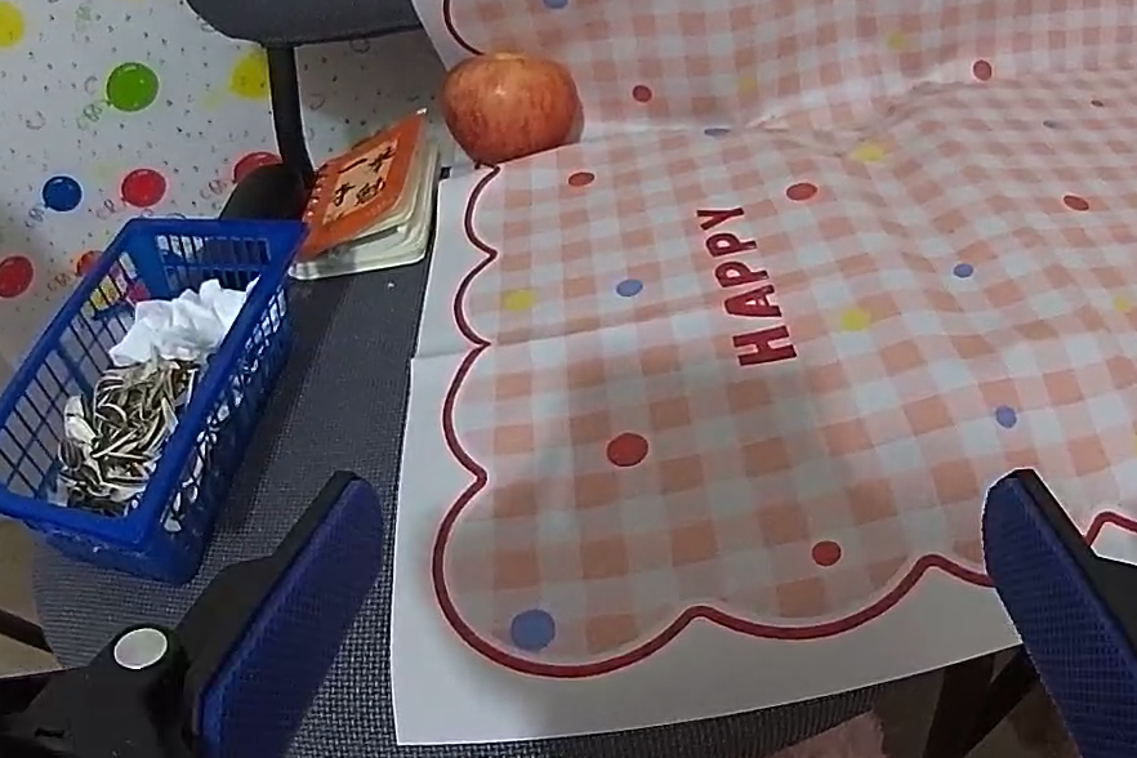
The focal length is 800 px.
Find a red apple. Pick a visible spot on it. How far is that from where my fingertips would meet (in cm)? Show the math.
Where the fingertips would meet: pixel (676, 472), depth ~ 13.1 cm
Red apple: pixel (511, 106), depth ~ 44.6 cm
Ahead = object depth - fingertip depth = 44.6 - 13.1 = 31.5 cm
Right of the fingertips ~ -9.6 cm
Down from the fingertips ~ -12.6 cm
Total distance = sqrt(ahead**2 + right**2 + down**2) = sqrt(31.5**2 + (-9.6)**2 + (-12.6)**2) = 35.3 cm
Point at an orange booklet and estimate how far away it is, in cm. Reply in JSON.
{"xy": [360, 194], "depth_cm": 41.4}
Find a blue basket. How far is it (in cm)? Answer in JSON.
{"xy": [9, 472], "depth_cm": 22.6}
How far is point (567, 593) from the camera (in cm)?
24.6
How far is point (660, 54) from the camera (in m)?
0.491
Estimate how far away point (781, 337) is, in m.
0.322
